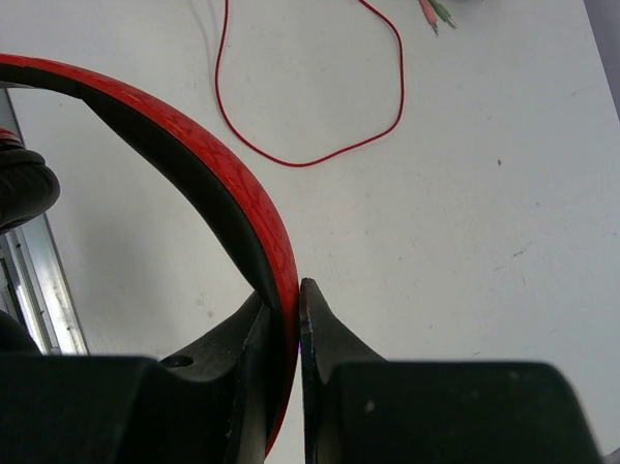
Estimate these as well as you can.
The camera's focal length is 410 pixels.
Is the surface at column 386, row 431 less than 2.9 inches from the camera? Yep.
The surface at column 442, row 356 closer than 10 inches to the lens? Nope.
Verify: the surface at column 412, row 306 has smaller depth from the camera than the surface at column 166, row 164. Nope.
